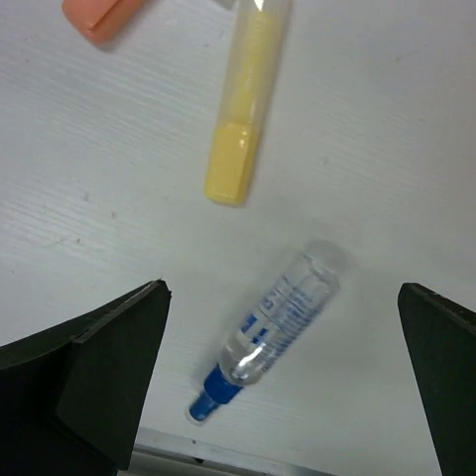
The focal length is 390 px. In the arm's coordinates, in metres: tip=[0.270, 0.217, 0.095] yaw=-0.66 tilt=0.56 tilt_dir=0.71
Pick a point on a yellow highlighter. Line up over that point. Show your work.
Yellow highlighter: at (261, 22)
Spot straight below the gripper: (265, 225)
Gap right in the image ~ 0.001 m
Gap up in the image ~ 0.108 m
Image right, in the arm's axes = (cos(yaw), sin(yaw)) = (cos(-0.66), sin(-0.66)) = (0.790, -0.613)
Image up, in the arm's axes = (-sin(yaw), cos(yaw)) = (0.613, 0.790)
Move = gap right * image right + gap up * image up = 0.001 * (0.790, -0.613) + 0.108 * (0.613, 0.790) = (0.067, 0.085) m
Target = tip + move = (0.270, 0.217) + (0.067, 0.085) = (0.337, 0.302) m
Length of the move = sqrt(0.067**2 + 0.085**2) = 0.108 m
Already lined up (within 0.02 m)? 0.108 >= 0.02, so no
